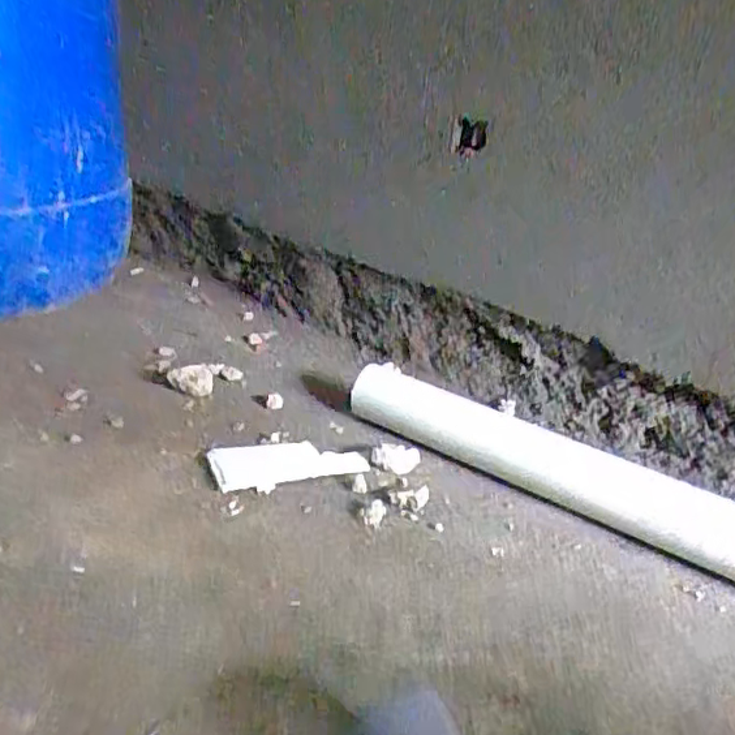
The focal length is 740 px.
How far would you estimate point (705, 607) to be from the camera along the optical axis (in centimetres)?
88.9

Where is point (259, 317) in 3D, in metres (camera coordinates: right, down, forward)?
(-0.242, -0.113, 1.680)

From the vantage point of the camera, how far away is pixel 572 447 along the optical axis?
110.4 cm

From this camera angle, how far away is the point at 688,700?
0.743m

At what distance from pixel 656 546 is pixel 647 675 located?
0.274 m

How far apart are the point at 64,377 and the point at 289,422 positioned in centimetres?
40.6

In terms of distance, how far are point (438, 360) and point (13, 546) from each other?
79.2 centimetres

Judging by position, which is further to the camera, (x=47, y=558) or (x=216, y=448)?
(x=216, y=448)

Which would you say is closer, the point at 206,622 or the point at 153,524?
the point at 206,622

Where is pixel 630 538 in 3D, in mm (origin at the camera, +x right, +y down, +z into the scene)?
(366, 238, 1033)

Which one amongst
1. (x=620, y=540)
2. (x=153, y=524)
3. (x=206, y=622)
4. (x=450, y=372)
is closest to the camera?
(x=206, y=622)

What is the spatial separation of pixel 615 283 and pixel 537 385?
0.239 metres

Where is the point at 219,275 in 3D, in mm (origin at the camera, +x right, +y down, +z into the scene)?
(-342, -212, 1723)

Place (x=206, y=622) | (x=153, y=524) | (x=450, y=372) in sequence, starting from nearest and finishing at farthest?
(x=206, y=622)
(x=153, y=524)
(x=450, y=372)

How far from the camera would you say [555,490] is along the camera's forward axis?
3.590 ft

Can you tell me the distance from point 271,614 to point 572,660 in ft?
1.064

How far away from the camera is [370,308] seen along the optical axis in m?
1.477

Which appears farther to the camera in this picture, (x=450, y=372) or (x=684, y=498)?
(x=450, y=372)

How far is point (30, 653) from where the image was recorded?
0.759 meters

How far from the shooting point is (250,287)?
1686 millimetres

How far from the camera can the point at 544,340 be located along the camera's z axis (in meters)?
1.273

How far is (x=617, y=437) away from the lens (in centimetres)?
124.7

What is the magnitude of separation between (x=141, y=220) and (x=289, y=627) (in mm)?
1253
